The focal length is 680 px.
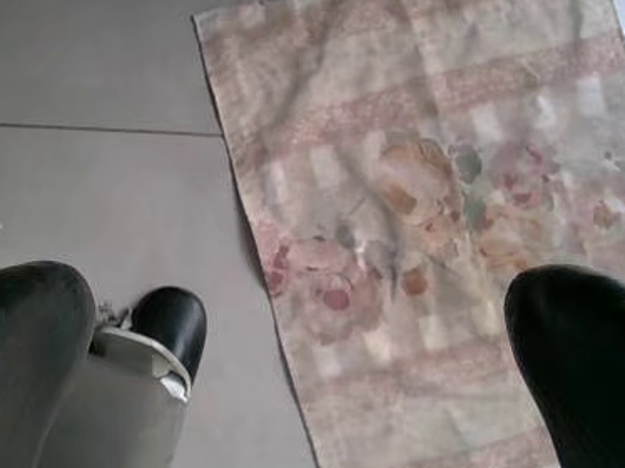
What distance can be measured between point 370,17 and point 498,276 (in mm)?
272

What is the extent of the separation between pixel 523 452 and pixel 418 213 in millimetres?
243

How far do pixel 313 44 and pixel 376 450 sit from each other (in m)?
0.385

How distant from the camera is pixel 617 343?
0.262 feet

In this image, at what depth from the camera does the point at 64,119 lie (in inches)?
24.11

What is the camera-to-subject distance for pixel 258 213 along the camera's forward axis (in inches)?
24.77

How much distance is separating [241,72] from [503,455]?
0.434m

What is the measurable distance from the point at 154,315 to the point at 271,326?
0.110 metres

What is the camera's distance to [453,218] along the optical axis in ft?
2.123

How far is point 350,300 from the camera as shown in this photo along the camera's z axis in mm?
637

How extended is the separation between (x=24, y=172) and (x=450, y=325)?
42.4 centimetres

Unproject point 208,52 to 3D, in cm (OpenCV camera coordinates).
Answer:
(-9.9, -17.2, 62.6)

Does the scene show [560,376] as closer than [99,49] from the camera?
Yes

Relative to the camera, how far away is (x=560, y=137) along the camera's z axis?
659mm

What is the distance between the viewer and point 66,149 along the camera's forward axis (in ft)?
2.009

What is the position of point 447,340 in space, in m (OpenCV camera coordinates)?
(0.124, 0.098, 0.646)

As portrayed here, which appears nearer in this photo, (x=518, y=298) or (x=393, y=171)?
(x=518, y=298)

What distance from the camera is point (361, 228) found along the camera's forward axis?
0.639 metres

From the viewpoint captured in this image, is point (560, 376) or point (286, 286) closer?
point (560, 376)

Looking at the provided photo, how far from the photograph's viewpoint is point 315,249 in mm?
634

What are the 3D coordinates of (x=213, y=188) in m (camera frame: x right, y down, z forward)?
(-0.094, -0.044, 0.626)
